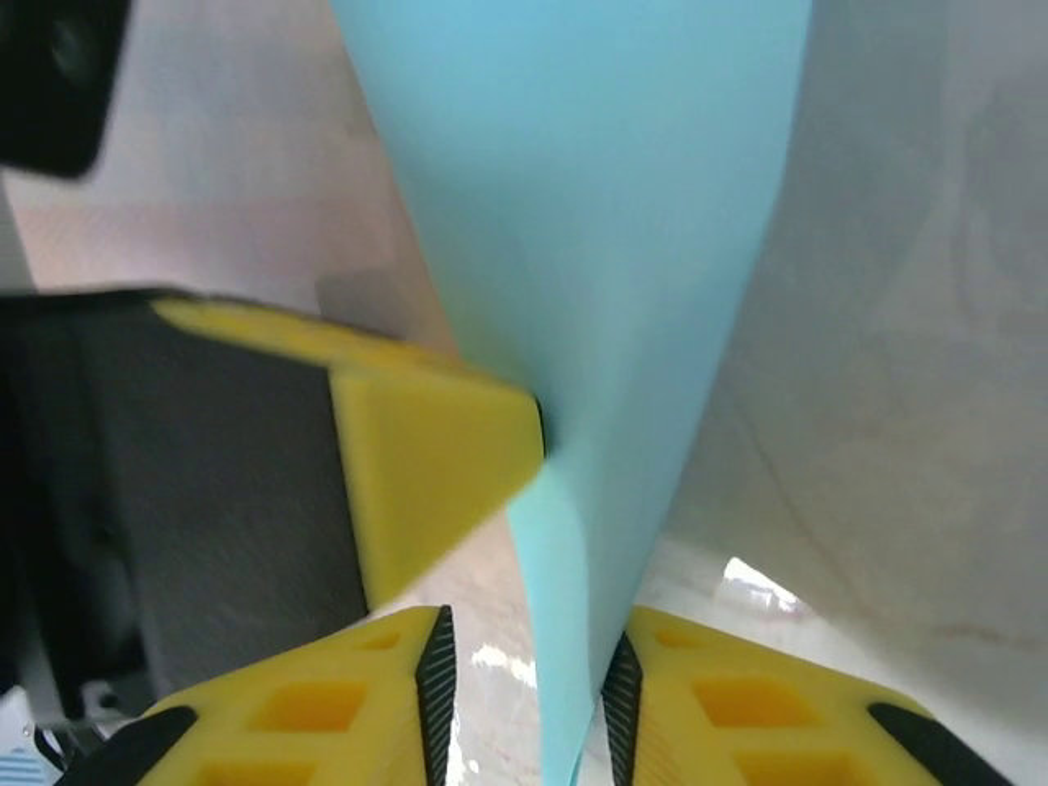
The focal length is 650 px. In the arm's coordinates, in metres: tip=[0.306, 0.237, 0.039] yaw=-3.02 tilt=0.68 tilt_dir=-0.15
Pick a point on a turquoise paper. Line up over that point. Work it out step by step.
Turquoise paper: at (587, 151)
Where the gripper would land: (620, 560)
Offset right in the image: about -0.008 m
Offset up in the image: about 0.067 m
Image right, in the arm's axes = (cos(yaw), sin(yaw)) = (cos(-3.02), sin(-3.02)) = (-0.993, -0.121)
Image up, in the arm's axes = (-sin(yaw), cos(yaw)) = (0.121, -0.993)
Move = offset right * image right + offset up * image up = -0.008 * (-0.993, -0.121) + 0.067 * (0.121, -0.993) = (0.016, -0.066) m
New position = tip + move = (0.306, 0.237) + (0.016, -0.066) = (0.322, 0.171) m
Length of the move = sqrt(0.016^2 + (-0.066)^2) = 0.068 m
Lined up before moving (within 0.02 m)? 0.068 >= 0.02, so no
